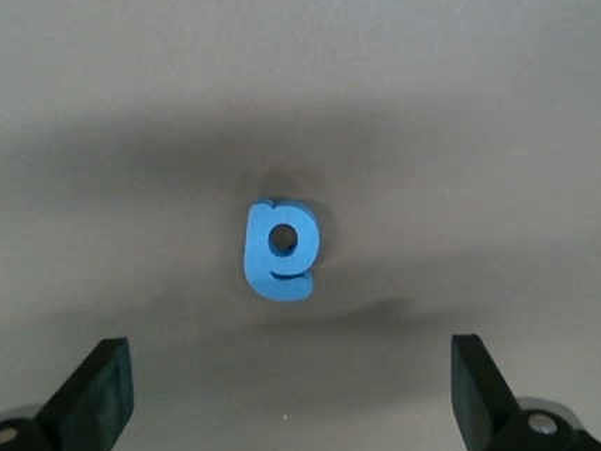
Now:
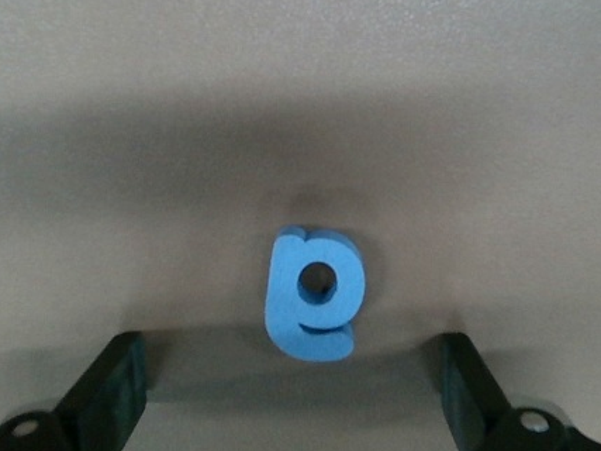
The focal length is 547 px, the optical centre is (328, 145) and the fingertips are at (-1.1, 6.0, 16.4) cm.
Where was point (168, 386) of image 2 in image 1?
[168, 328]
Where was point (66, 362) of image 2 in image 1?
[85, 320]
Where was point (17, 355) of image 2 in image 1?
[46, 315]
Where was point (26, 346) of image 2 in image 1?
[53, 307]
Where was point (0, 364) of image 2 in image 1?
[33, 323]
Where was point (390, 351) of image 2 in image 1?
[345, 293]
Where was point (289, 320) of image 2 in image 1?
[263, 269]
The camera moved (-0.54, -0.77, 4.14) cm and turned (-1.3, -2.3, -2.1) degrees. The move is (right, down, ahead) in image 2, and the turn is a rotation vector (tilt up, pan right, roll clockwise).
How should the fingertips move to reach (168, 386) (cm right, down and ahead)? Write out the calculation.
Match in image 1: (168, 328)
Lens distortion: small
With the camera's turn undone = (168, 328) rotated by (1.3, 2.3, 2.1) degrees = (186, 307)
Shift in y = 307 − 386 = -79 px
Pixels from centre = 307 − 145 = 162 px
Depth = (focal length × move down − pixels from centre × move ahead) / shift = (547 × (-0.77) − 162 × 4.14) / (-79) = (-421.19 − 670.68) / (-79) = -1091.87 / (-79) = 13.8 cm
Right of the camera = (x − centre x) × depth / focal length = (168 − 328) × 13.8 / 547 = -4.0 cm
Down from the camera = (y − centre y) × depth / focal length = (386 − 145) × 13.8 / 547 = 6.1 cm
From the fingertips = (right, down, depth) − fingertips = (-4.0, 6.1, 13.8) − (-1.1, 6.0, 16.4) = (-2.9, 0.1, -2.6) cm
If I closed now, would that point be between the fingertips? maybe
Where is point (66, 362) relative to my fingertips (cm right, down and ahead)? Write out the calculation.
Match in image 1: (85, 320)
Lens distortion: small
With the camera's turn undone = (85, 320) rotated by (1.3, 2.3, 2.1) degrees = (107, 295)
Shift in y = 295 − 362 = -67 px
Pixels from centre = 295 − 145 = 150 px
Depth = (focal length × move down − pixels from centre × move ahead) / shift = (547 × (-0.77) − 150 × 4.14) / (-67) = (-421.19 − 621) / (-67) = -1042.19 / (-67) = 15.6 cm
Right of the camera = (x − centre x) × depth / focal length = (66 − 328) × 15.6 / 547 = -7.5 cm
Down from the camera = (y − centre y) × depth / focal length = (362 − 145) × 15.6 / 547 = 6.2 cm
From the fingertips = (right, down, depth) − fingertips = (-7.5, 6.2, 15.6) − (-1.1, 6.0, 16.4) = (-6.4, 0.2, -0.8) cm
If I closed now, would that point be between the fingertips? no
